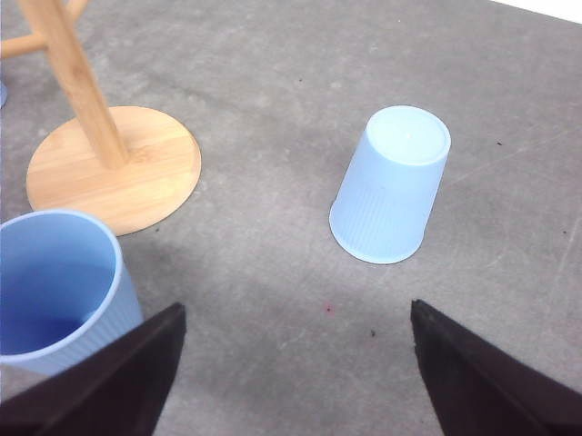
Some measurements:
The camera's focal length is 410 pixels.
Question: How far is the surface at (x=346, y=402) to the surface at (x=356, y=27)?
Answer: The vector from the surface at (x=346, y=402) to the surface at (x=356, y=27) has a length of 45.2 cm.

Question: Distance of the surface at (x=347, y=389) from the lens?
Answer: Seen from the camera, the surface at (x=347, y=389) lies at a depth of 28.5 cm.

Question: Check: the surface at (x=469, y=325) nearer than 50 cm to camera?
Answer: Yes

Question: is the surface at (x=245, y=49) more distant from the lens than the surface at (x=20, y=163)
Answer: Yes

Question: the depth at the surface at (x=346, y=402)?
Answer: In camera coordinates, the surface at (x=346, y=402) has a depth of 28.0 cm.

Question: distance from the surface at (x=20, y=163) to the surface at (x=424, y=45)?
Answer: The distance separating the surface at (x=20, y=163) and the surface at (x=424, y=45) is roughly 46.7 cm.

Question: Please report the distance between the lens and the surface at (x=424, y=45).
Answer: The surface at (x=424, y=45) appears at a camera distance of 51.9 cm.

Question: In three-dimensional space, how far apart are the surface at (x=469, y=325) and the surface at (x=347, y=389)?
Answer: A string stretched from the surface at (x=469, y=325) to the surface at (x=347, y=389) would measure 10.8 cm.

